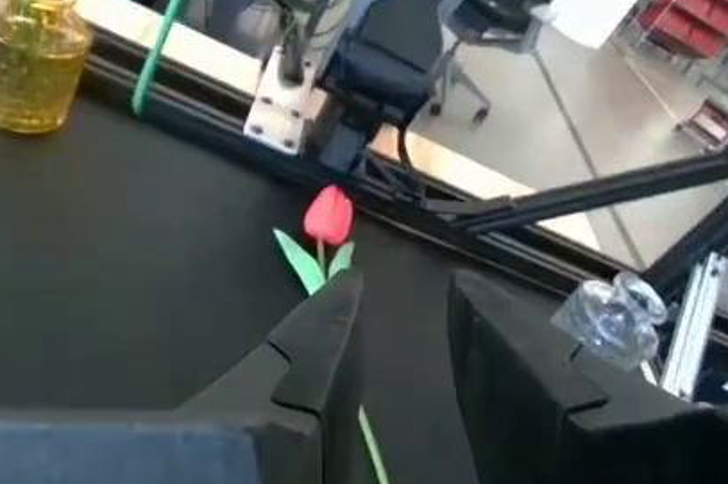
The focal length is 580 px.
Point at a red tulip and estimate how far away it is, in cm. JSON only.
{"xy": [330, 213], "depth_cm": 45.1}
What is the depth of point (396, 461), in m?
0.350
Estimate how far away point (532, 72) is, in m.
4.331
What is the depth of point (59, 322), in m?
0.317
